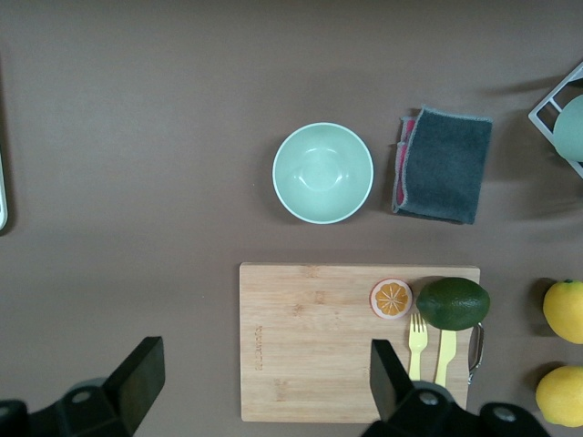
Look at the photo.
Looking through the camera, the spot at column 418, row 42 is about 446 mm away.
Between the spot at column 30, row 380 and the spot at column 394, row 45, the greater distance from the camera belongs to the spot at column 30, row 380.
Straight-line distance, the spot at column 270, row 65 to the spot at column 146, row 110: 172 mm.
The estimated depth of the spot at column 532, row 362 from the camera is 511 mm.
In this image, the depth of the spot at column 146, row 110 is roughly 459 mm.
